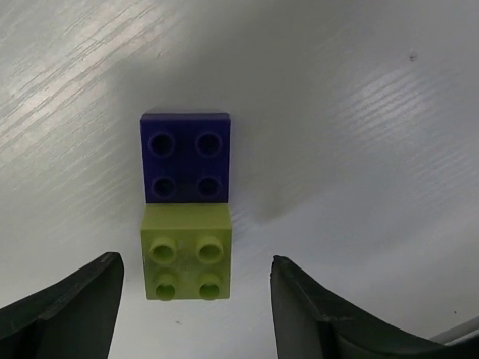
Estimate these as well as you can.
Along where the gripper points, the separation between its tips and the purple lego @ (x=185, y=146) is 2.7 cm.
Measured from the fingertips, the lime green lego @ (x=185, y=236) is 1.6 cm away.
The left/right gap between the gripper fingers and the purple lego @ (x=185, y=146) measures 0.2 cm left.
